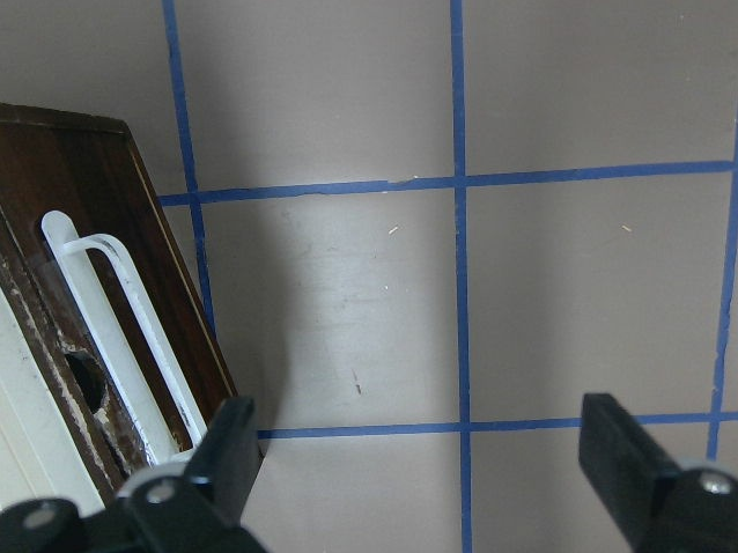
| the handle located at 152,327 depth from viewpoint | 0.340 m. |
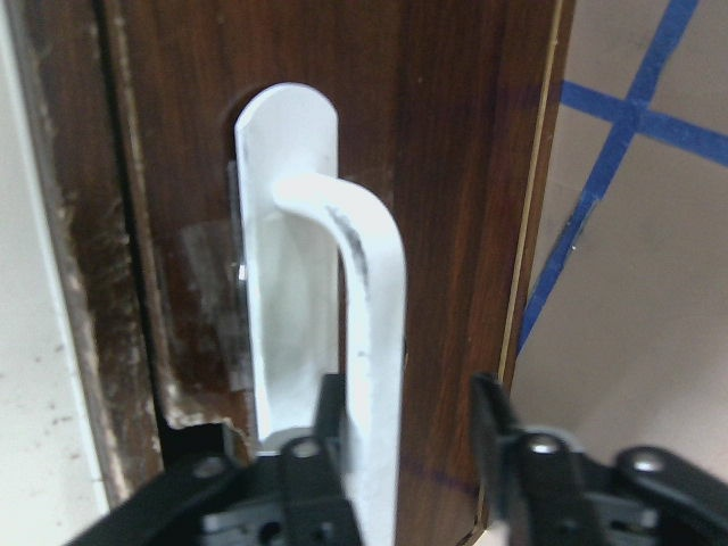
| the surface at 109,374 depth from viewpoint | 0.119 m. |
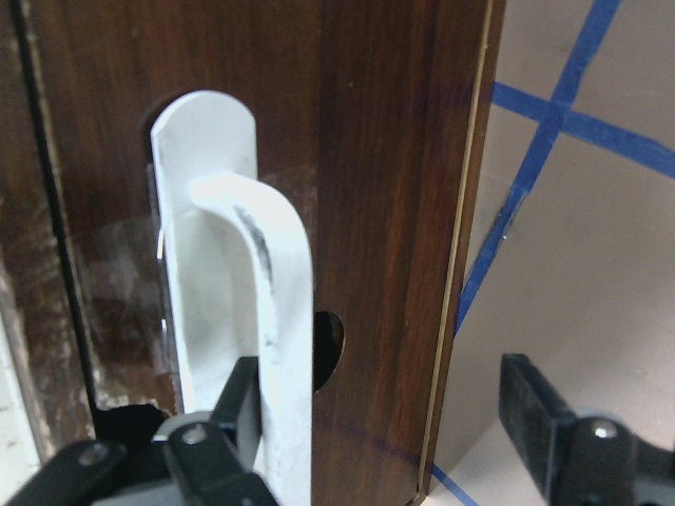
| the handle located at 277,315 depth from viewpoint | 0.117 m. |
